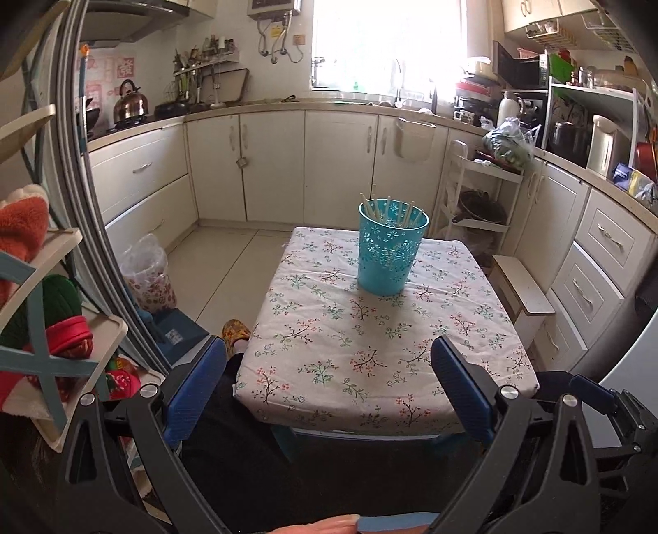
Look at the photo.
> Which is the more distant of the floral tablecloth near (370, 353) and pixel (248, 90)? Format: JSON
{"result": "pixel (248, 90)"}
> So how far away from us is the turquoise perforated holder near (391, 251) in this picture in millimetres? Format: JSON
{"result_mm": 422}
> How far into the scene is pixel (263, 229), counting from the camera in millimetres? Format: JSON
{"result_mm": 1546}
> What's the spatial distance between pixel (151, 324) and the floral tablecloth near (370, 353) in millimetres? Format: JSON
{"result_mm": 665}
